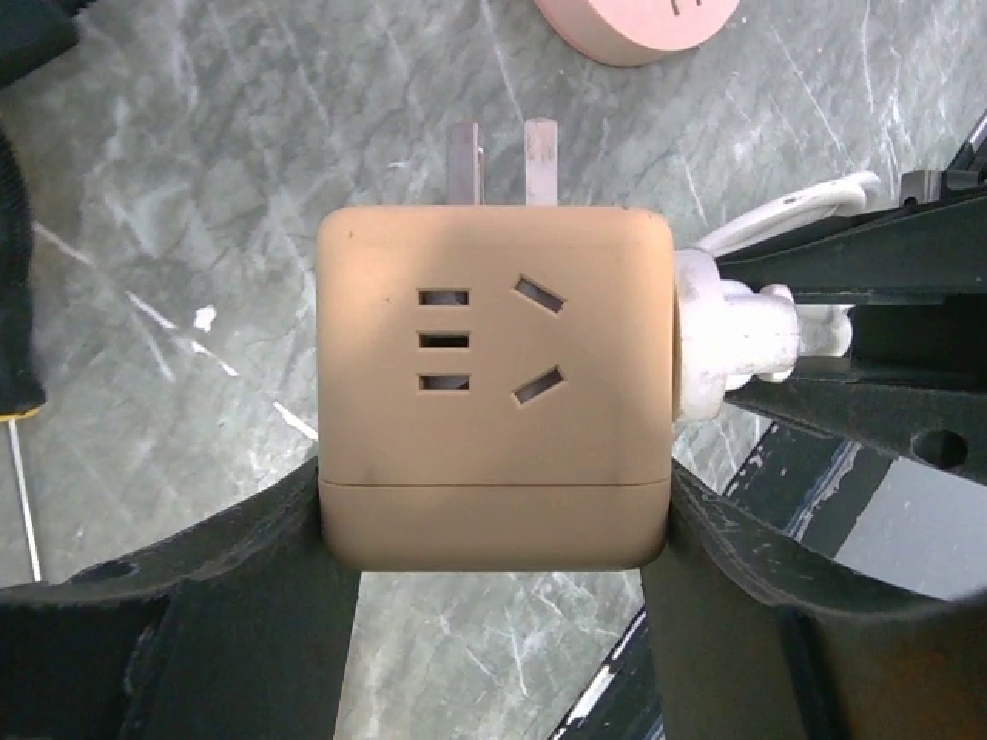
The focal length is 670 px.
- With y measured upward from the image's bottom edge, is the y of the pink adapter less than the y of the tan socket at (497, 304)?
- no
- Which direction should the pink adapter be pushed, away from the camera or toward the camera, so it ends up the same distance from the lens as the tan socket?
- toward the camera
